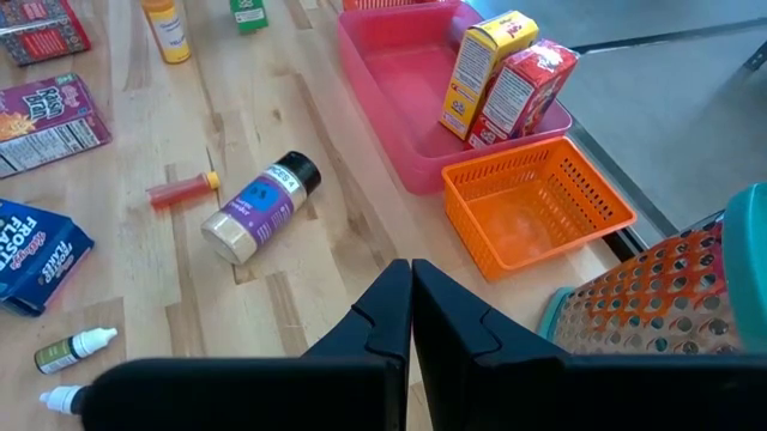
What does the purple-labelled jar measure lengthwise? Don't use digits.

Twelve centimetres

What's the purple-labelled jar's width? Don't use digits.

Five centimetres

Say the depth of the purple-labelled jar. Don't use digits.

Thirty-two centimetres

